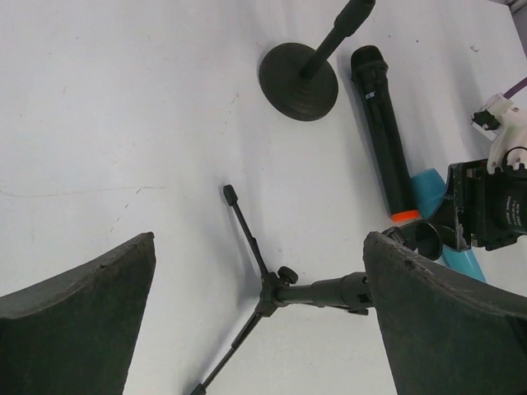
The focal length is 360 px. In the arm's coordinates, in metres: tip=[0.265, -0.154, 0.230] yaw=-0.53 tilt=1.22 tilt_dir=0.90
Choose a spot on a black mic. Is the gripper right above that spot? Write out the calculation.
Black mic: pixel (368, 63)
Going straight down, the gripper lands at: (181, 285)
Error right in the picture: about 0.220 m
Error up in the picture: about 0.290 m
Picture right, in the arm's axes = (cos(yaw), sin(yaw)) = (cos(-0.53), sin(-0.53)) = (0.863, -0.506)
Picture up, in the arm's axes = (-sin(yaw), cos(yaw)) = (0.506, 0.863)
Move = error right * picture right + error up * picture up = 0.220 * (0.863, -0.506) + 0.290 * (0.506, 0.863) = (0.337, 0.139) m
Target = tip + move = (0.265, -0.154) + (0.337, 0.139) = (0.602, -0.015) m
Length of the move = sqrt(0.337^2 + 0.139^2) = 0.365 m
Lined up (within 0.02 m)? 0.365 >= 0.02, so no
